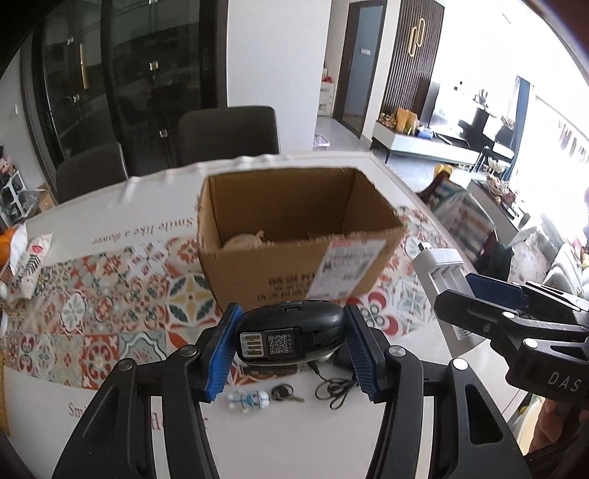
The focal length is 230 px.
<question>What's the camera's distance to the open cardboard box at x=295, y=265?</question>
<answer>24 cm.</answer>
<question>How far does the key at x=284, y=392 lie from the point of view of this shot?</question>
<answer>25 cm.</answer>
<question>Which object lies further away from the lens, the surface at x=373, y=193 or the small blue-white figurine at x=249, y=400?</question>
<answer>The surface at x=373, y=193.</answer>
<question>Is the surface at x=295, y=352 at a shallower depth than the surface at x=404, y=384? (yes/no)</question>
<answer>No.</answer>
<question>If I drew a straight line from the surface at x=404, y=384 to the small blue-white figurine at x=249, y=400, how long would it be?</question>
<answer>23 cm.</answer>
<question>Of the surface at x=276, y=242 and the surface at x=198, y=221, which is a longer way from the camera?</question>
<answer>The surface at x=276, y=242.</answer>
